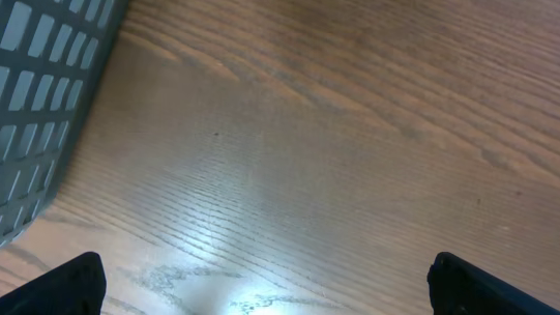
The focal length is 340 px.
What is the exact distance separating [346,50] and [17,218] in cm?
31.9

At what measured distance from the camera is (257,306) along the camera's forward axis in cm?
34.2

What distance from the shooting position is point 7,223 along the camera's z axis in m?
0.250

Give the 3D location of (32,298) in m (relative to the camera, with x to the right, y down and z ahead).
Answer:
(-0.051, 0.029, 0.066)

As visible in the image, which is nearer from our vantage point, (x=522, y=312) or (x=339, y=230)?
(x=522, y=312)

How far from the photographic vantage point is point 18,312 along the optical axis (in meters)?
0.062

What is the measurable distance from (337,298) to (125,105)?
0.936 feet

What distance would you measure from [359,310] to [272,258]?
103mm

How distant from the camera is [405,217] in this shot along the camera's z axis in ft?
1.096

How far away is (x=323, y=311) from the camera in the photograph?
34.3cm

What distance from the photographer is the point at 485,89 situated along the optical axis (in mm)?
323

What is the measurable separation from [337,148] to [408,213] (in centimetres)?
9.4

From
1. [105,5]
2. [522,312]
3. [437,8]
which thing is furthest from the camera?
[437,8]

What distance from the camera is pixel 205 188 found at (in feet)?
1.080

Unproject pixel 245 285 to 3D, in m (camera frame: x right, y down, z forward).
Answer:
(-0.035, 0.129, 0.339)

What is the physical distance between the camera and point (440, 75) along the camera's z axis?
0.321 metres

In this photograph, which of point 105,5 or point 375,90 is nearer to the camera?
point 105,5

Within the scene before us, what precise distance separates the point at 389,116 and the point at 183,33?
0.693 ft

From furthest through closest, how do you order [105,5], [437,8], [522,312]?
[437,8] → [105,5] → [522,312]

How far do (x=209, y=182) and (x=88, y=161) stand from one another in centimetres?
12.4

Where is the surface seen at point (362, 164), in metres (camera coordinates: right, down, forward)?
(0.079, 0.006, 0.329)

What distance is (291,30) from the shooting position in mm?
315

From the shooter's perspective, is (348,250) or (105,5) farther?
(348,250)
